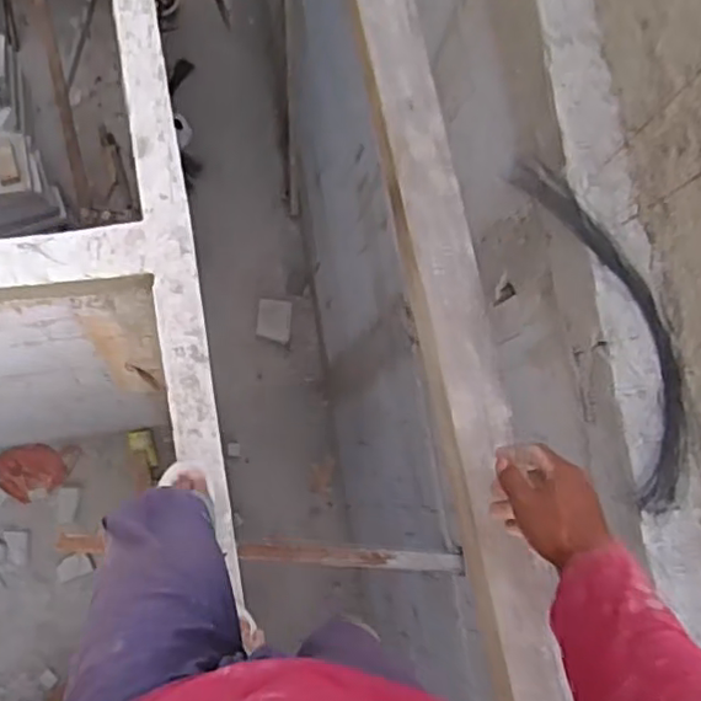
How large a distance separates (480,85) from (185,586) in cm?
170.5

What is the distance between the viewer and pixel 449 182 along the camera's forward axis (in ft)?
4.635

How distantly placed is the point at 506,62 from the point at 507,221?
374mm

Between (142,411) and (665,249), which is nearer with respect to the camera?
(665,249)

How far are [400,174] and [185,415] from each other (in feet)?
1.972

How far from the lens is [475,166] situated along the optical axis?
2.085 meters

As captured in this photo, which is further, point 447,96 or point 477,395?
point 447,96

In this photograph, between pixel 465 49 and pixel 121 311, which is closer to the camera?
pixel 121 311

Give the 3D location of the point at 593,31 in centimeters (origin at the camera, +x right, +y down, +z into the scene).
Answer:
(49.7, -66.5, 169.6)

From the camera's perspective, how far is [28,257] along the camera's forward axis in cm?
137.9

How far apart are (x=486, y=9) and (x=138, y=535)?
168.9 cm

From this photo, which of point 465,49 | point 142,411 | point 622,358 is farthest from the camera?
point 142,411

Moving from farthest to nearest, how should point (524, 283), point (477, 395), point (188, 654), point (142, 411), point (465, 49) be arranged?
point (142, 411) → point (465, 49) → point (524, 283) → point (477, 395) → point (188, 654)

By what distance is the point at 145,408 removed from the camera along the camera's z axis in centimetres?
272.6

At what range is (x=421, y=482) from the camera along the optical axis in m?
2.741

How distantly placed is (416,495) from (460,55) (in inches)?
59.09

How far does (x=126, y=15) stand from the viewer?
1503 mm

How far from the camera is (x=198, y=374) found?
4.563ft

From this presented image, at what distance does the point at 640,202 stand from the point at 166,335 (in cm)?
99.7

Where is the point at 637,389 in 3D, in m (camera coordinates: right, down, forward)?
(0.566, 0.084, 1.567)

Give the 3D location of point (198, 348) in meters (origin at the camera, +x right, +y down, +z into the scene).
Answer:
(-0.297, -0.002, 1.399)

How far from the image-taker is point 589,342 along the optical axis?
5.337 feet

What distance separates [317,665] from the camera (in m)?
0.535
